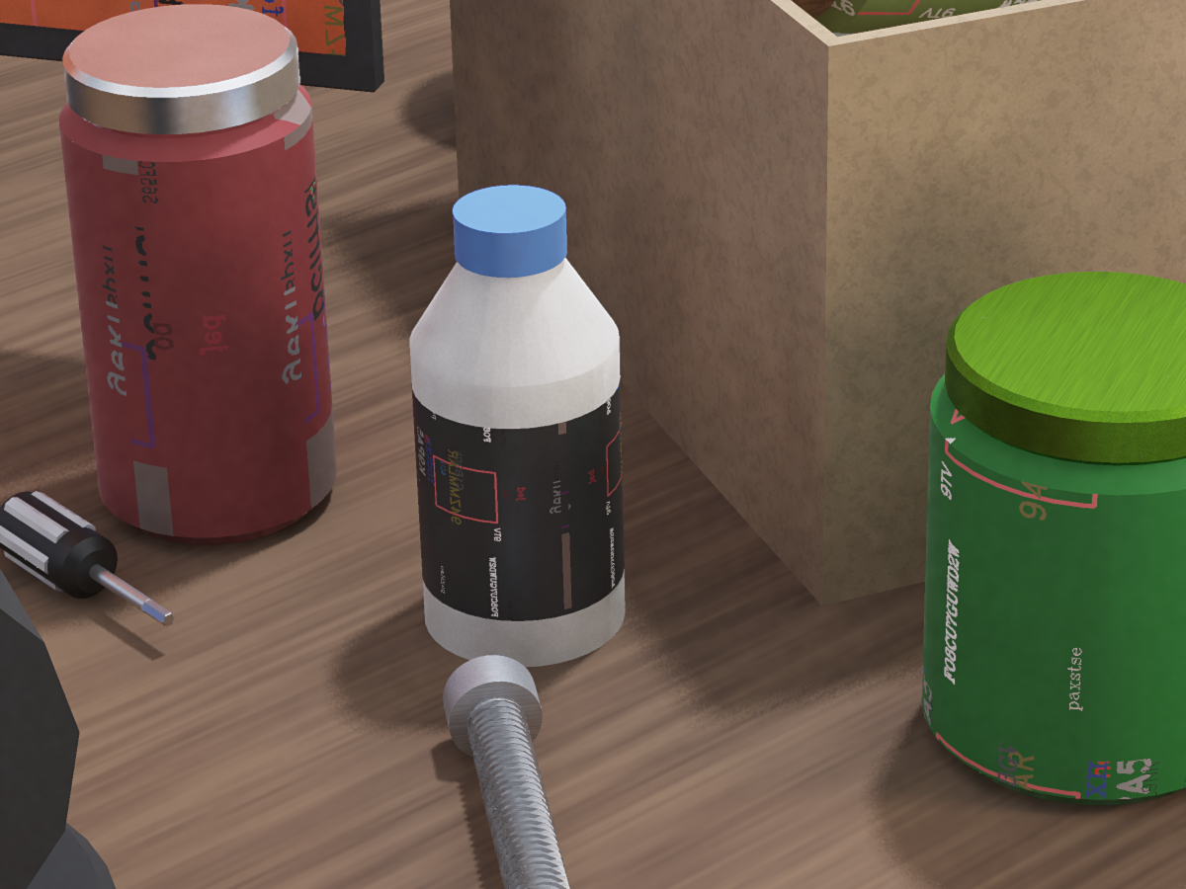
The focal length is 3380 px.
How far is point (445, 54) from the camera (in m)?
1.321
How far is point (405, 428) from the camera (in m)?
1.054
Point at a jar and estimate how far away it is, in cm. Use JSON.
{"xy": [199, 272], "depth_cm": 94.4}
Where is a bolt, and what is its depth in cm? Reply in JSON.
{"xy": [507, 766], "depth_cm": 85.6}
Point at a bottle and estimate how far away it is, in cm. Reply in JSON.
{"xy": [518, 441], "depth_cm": 89.7}
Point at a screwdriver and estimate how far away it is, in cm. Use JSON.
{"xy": [65, 551], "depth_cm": 95.8}
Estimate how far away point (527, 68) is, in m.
1.102
